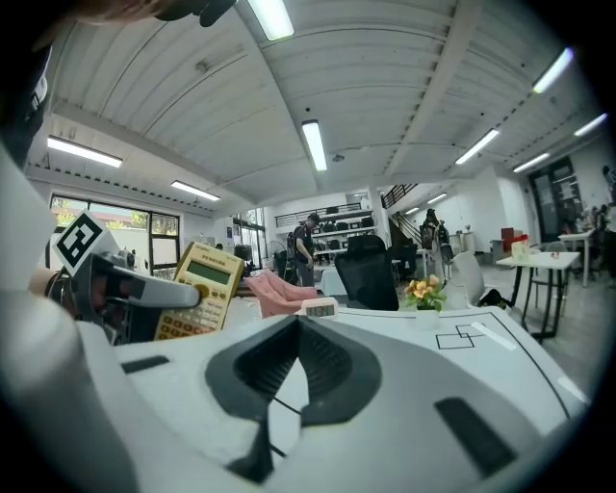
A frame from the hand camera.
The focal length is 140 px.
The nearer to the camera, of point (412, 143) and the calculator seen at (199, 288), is the calculator seen at (199, 288).
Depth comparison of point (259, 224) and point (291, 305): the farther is point (259, 224).
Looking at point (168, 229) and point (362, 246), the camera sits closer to point (362, 246).
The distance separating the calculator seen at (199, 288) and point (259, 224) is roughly 4.62 m.
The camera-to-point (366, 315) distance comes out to 0.50 m.
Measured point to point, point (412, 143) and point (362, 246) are 2.64 m apart.
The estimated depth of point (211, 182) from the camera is 2.62 m.
